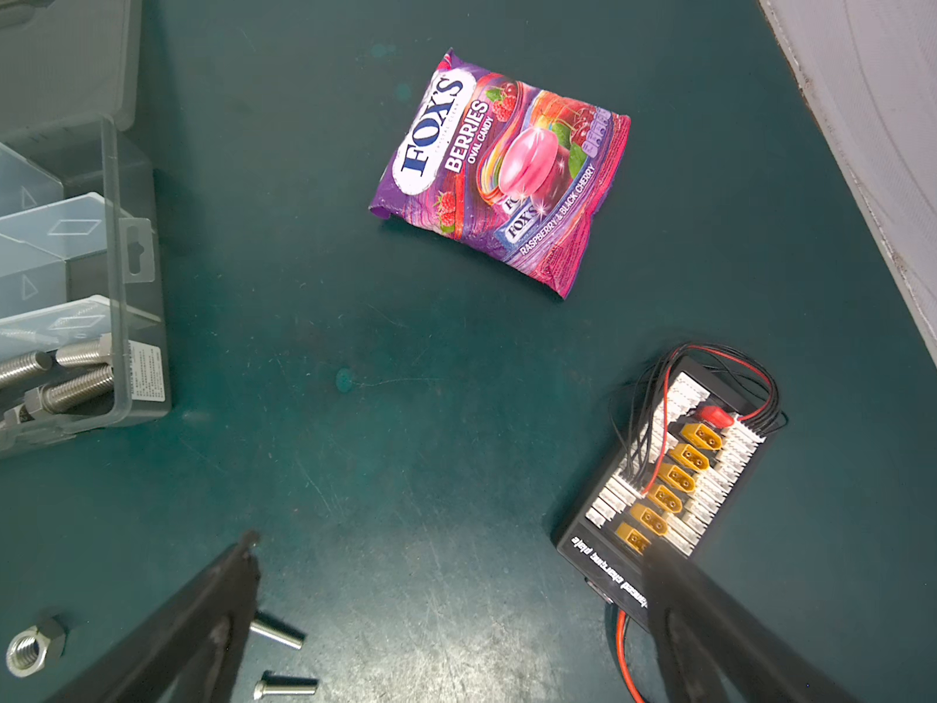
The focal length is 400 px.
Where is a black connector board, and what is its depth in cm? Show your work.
Pixel: (623, 516)
Edge pixels: (593, 589), (734, 387)
Size in pixels = √((734 − 593)² + (589 − 387)²) = 246 px
Actual size ≈ 14.1 cm
Distance from the camera = focal length × actual size / size in pixels = 400 × 14.1 / 246 = 22.9 cm
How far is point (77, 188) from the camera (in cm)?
30.4
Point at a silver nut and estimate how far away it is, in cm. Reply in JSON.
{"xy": [34, 650], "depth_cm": 23.9}
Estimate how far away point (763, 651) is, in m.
0.063
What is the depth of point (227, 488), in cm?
25.9
